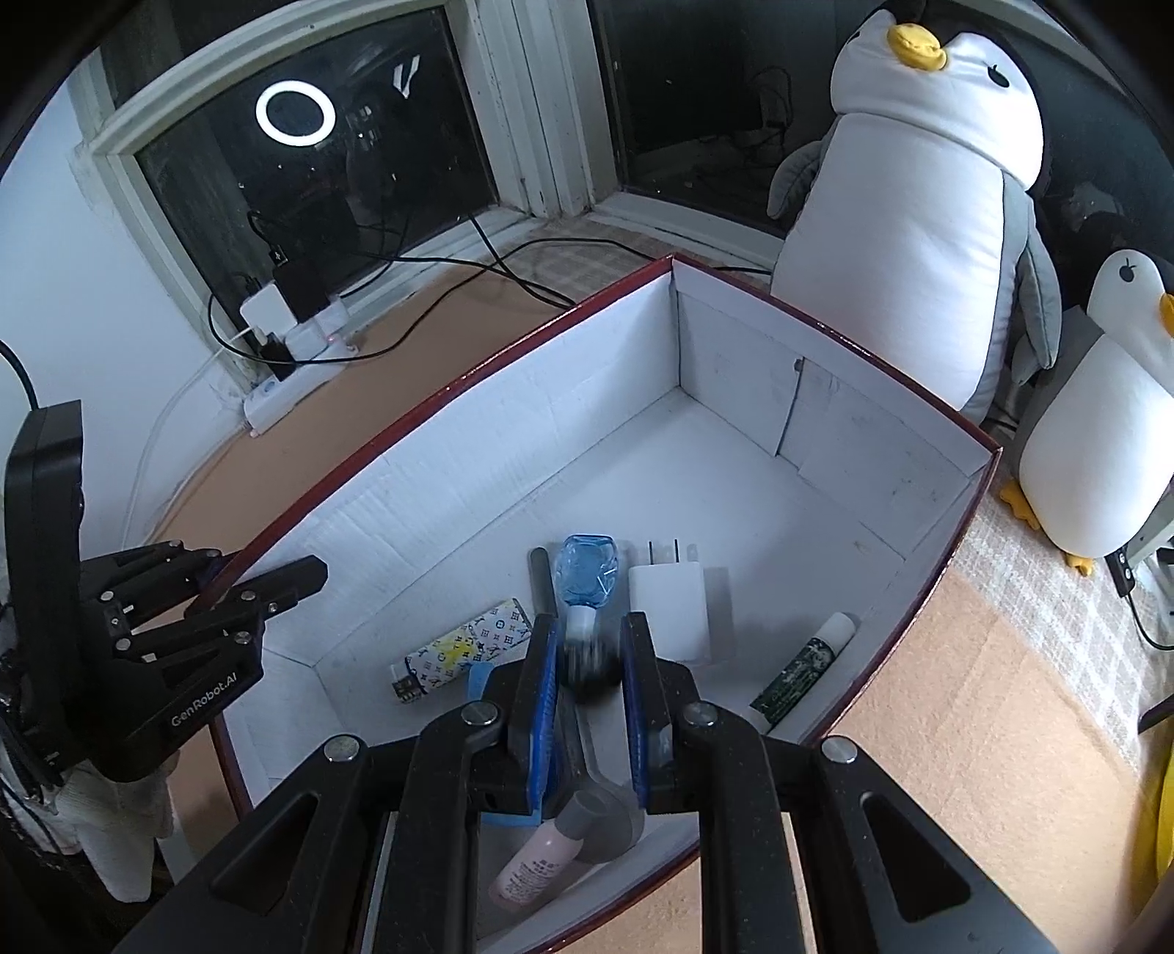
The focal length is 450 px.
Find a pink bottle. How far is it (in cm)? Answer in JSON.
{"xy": [556, 842], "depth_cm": 14.8}
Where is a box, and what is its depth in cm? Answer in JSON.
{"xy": [682, 405], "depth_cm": 29.0}
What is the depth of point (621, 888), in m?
0.09
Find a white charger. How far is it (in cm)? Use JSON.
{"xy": [662, 591], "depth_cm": 20.3}
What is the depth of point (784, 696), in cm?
17.6
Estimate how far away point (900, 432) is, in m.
0.17
